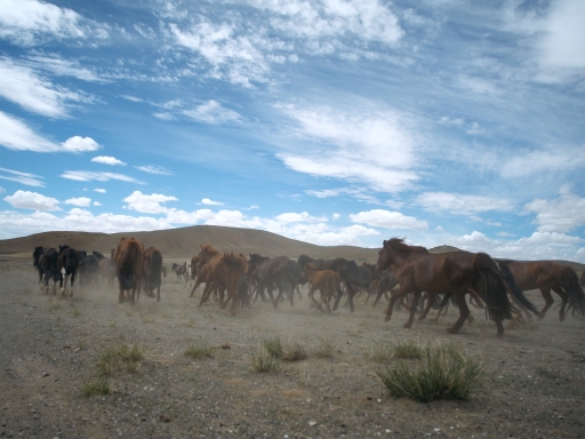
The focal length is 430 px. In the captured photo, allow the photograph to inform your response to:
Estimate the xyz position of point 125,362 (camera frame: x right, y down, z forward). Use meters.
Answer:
(-2.47, 2.12, 6.29)

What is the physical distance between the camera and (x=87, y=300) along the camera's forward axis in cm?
1646

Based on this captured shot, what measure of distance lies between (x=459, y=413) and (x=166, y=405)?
3316 mm

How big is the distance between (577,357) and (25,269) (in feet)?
162

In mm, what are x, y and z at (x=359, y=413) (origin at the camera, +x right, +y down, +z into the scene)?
(729, 2124, 4738)

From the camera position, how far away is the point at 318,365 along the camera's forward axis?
6656 mm

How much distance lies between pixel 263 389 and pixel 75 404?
226 cm

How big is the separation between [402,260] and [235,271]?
546 centimetres

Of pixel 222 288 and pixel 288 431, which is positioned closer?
pixel 288 431

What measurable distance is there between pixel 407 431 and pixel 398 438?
0.19 meters

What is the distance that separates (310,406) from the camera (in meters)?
4.93

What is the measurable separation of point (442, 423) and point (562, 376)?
8.90ft

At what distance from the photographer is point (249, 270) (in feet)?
58.3

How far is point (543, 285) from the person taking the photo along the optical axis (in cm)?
1465

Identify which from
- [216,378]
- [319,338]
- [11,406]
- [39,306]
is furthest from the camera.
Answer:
[39,306]

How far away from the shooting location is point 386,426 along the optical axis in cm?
439

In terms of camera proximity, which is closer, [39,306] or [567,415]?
[567,415]

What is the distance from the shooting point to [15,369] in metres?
6.36

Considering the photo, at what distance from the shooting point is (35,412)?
4.85 metres

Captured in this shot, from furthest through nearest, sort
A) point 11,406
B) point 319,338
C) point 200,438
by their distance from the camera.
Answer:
point 319,338, point 11,406, point 200,438

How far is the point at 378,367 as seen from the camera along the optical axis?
6418 mm

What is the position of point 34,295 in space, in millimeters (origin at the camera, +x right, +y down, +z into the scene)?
(-10542, 3123, 17343)

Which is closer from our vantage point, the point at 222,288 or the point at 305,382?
the point at 305,382
